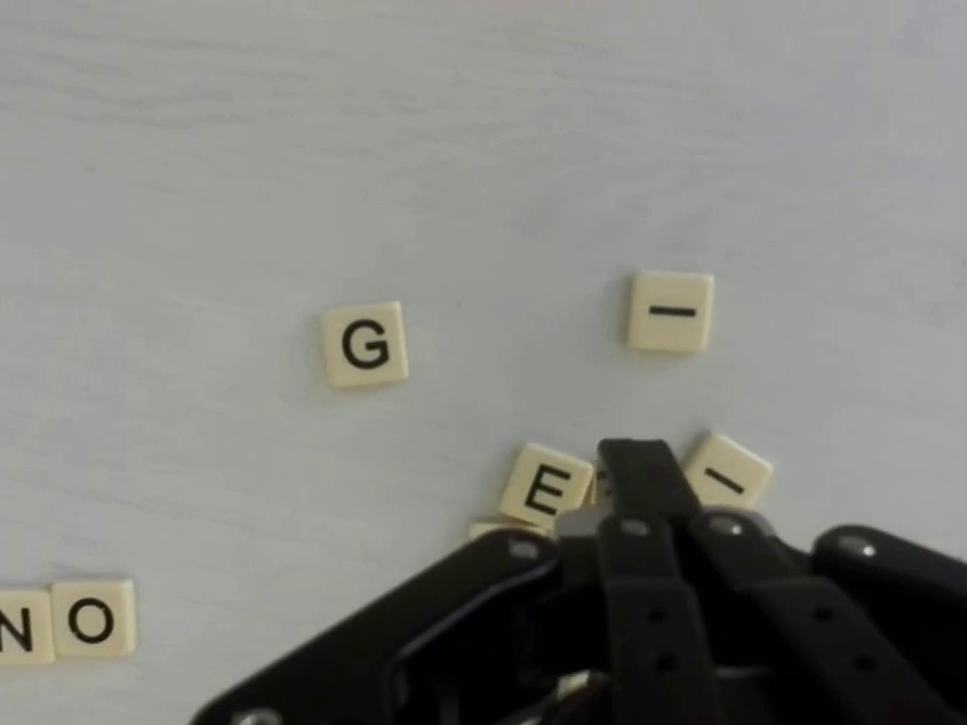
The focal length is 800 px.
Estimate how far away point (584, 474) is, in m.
0.194
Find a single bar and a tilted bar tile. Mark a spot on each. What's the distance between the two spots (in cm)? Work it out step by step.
Single bar: at (672, 312), depth ≈ 18.8 cm
Tilted bar tile: at (728, 471), depth ≈ 19.4 cm
Difference across the image ≈ 4.1 cm
Depth difference = 19.4 − 18.8 = 0.6 cm
Straight-line distance = √(difference across the image² + depth difference²) = √(4.1² + 0.6²) = 4.1 cm
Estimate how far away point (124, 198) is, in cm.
18.3
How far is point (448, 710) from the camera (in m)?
0.105
